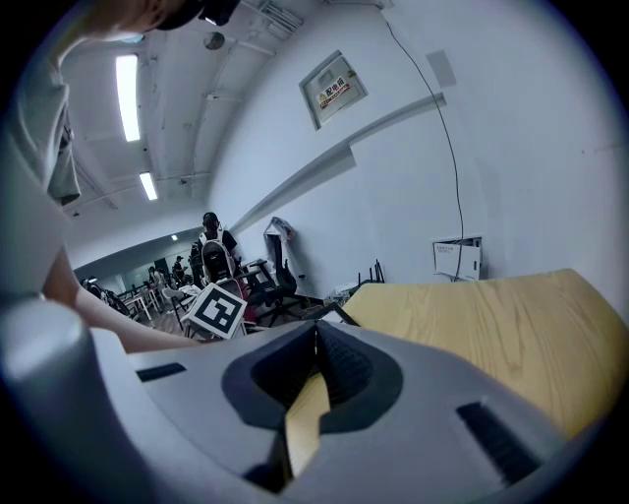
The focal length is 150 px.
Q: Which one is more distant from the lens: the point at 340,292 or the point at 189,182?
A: The point at 189,182.
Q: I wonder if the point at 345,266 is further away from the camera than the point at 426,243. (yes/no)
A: Yes.
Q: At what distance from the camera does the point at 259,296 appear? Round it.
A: Approximately 1.5 m.
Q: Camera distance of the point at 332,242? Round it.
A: Approximately 1.3 m.
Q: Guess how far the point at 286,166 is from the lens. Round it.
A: Approximately 1.3 m.
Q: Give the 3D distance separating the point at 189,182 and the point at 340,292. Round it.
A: Approximately 4.3 m.
